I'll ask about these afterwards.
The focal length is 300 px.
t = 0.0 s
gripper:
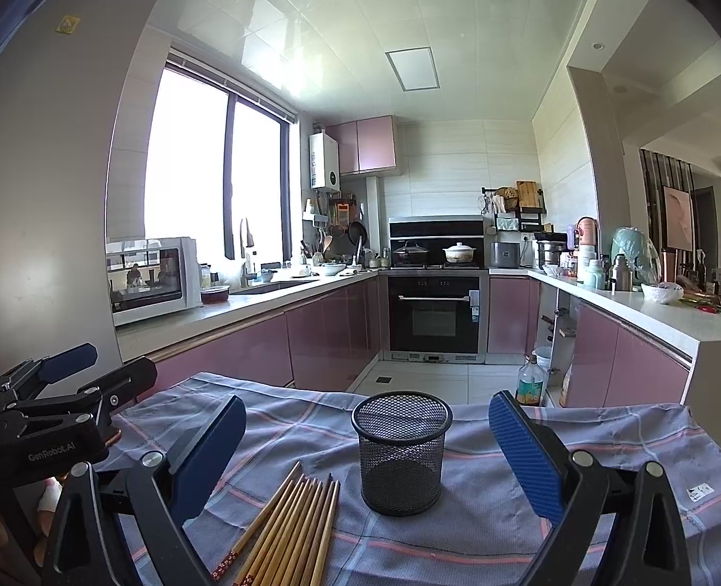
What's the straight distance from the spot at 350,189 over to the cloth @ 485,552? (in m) Roughly 3.06 metres.
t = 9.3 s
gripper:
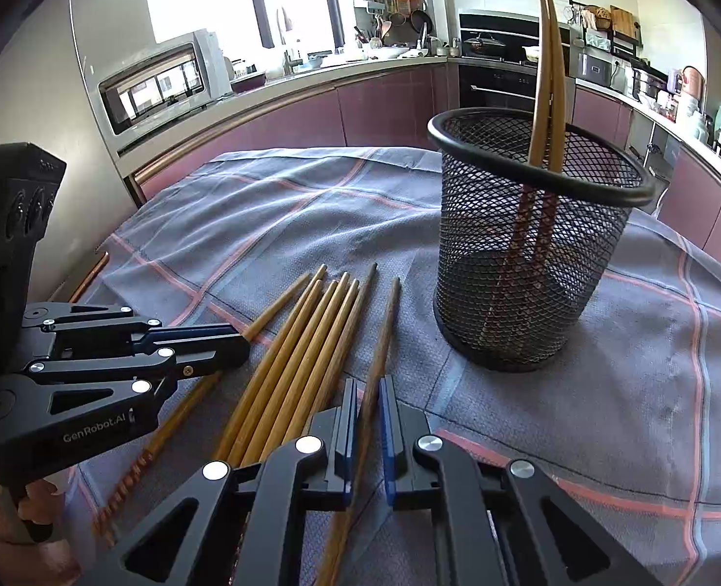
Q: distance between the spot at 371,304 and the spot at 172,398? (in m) Roughly 0.13 metres.
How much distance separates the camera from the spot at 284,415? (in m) Roughly 0.12 metres.
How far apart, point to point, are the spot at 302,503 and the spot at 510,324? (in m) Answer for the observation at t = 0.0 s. Roughly 2.29 metres.
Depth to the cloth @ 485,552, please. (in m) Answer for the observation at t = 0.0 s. Roughly 0.16 metres.
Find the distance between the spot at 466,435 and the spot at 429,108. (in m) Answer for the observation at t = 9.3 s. Roughly 2.00 metres.
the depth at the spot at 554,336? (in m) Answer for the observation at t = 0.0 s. Roughly 1.46 metres.
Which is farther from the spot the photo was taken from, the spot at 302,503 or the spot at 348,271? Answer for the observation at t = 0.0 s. The spot at 348,271.
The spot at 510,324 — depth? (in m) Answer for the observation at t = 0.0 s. Roughly 2.15 metres.
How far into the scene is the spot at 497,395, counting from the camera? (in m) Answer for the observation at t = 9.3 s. Roughly 0.12 metres.
